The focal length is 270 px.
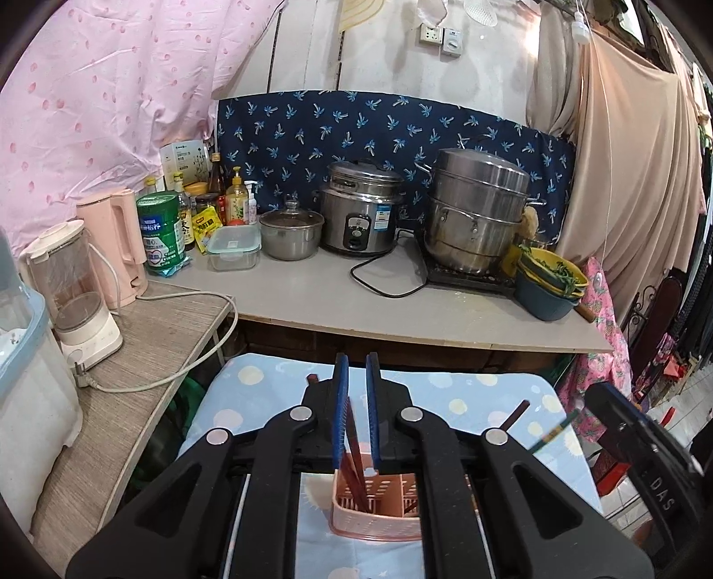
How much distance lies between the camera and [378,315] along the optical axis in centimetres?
58.9

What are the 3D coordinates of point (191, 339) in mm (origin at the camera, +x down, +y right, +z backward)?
(88, -288, -408)

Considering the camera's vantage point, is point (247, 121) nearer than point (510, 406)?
No

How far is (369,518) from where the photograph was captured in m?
0.170

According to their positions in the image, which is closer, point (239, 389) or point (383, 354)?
point (239, 389)

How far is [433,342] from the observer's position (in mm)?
543

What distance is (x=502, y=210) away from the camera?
23.84 inches

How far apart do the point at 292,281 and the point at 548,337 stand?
2.231 feet

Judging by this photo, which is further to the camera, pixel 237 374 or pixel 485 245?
pixel 485 245

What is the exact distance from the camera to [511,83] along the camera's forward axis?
2.552 feet

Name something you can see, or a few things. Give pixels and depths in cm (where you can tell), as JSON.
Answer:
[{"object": "small pot", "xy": [292, 232], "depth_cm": 70.9}, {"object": "blue spotted cloth", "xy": [268, 392], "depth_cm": 42.0}, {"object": "blender", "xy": [76, 290]}, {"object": "pink perforated utensil basket", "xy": [379, 512]}, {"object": "steamer pot", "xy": [477, 209], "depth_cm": 61.4}, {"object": "red chopstick", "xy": [517, 412]}]

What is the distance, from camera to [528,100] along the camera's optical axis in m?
0.792

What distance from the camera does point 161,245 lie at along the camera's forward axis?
55.7 centimetres

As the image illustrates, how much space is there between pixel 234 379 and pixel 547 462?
56.9cm

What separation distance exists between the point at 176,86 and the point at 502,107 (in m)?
1.221

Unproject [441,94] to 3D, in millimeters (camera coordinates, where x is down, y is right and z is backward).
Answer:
(-770, 333, -847)

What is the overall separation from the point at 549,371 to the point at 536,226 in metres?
0.513

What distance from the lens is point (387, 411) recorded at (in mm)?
82
